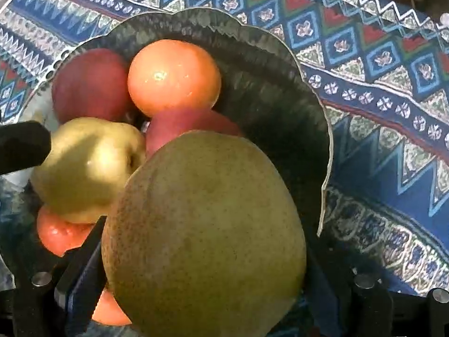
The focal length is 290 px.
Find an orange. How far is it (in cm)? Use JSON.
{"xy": [171, 72], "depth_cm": 17.4}
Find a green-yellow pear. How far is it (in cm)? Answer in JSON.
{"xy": [93, 157], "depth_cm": 13.9}
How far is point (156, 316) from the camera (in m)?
0.072
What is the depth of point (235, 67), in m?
0.194
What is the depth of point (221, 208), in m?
0.075
